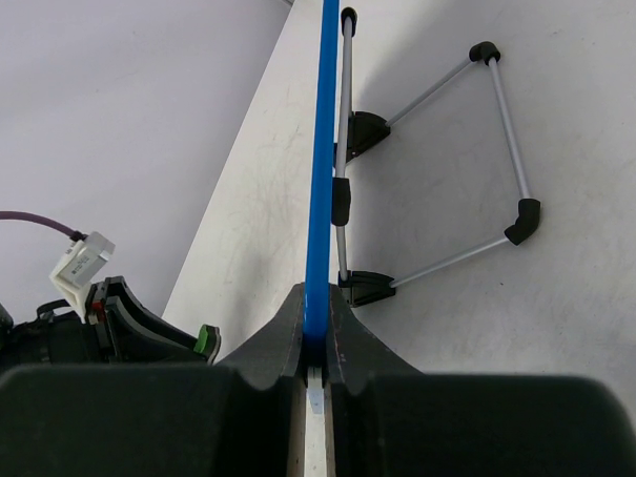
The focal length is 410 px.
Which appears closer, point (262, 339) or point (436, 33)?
point (262, 339)

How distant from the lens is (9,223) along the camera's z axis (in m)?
0.703

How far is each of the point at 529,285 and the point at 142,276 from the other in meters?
0.775

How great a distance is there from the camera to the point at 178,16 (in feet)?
2.339

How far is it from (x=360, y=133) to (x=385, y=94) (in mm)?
51

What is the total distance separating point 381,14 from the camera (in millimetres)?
444

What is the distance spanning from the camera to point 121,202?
2.519ft

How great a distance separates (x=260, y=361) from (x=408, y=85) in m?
0.330

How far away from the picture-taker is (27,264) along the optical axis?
734 millimetres

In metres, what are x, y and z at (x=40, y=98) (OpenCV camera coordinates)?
(-0.452, -0.228, 0.667)

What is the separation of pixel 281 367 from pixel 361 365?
0.050ft

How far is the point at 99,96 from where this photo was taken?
2.299ft

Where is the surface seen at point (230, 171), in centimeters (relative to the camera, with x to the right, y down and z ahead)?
(-15.5, -11.8, 73.0)

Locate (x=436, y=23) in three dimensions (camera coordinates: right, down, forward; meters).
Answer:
(0.101, -0.183, 0.350)

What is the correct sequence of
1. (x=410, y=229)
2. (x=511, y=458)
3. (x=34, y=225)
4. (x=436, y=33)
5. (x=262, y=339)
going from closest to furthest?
(x=511, y=458)
(x=262, y=339)
(x=410, y=229)
(x=436, y=33)
(x=34, y=225)

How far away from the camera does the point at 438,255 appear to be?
0.268 metres

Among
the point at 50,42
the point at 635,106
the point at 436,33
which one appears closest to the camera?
the point at 635,106

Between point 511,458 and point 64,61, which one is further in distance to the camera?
point 64,61

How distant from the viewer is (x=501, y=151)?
0.251 metres

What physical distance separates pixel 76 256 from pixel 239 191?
322mm

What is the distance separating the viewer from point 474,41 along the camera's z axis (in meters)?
0.304

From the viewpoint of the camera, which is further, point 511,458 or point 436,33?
point 436,33

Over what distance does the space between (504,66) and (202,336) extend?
387 mm
